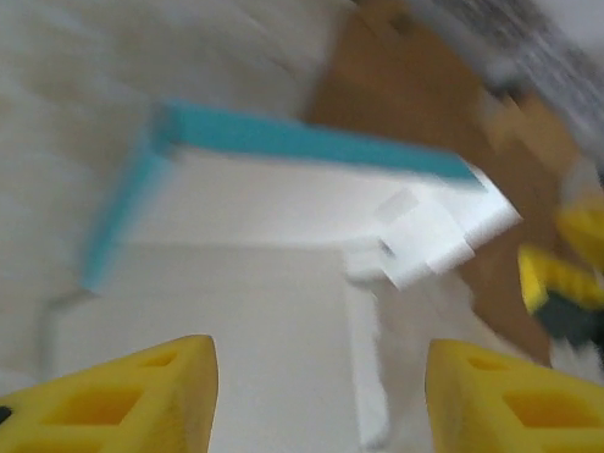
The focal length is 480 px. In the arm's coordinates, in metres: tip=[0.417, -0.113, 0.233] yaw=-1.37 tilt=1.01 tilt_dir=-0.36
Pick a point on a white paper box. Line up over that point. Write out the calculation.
White paper box: at (291, 220)
Spot straight below the gripper: (55, 355)
Offset right in the picture ≈ 0.116 m
Offset up in the picture ≈ 0.086 m
Picture right, in the arm's axes = (cos(yaw), sin(yaw)) = (cos(-1.37), sin(-1.37)) = (0.199, -0.980)
Picture up, in the arm's axes = (-sin(yaw), cos(yaw)) = (0.980, 0.199)
Move = offset right · picture right + offset up · picture up = 0.116 · (0.199, -0.980) + 0.086 · (0.980, 0.199) = (0.107, -0.097) m
Goal = tip + move = (0.417, -0.113) + (0.107, -0.097) = (0.524, -0.210) m
Length of the move = √(0.107² + (-0.097)²) = 0.144 m
Lined up before the move (within 0.02 m)? 0.144 ≥ 0.02, so no
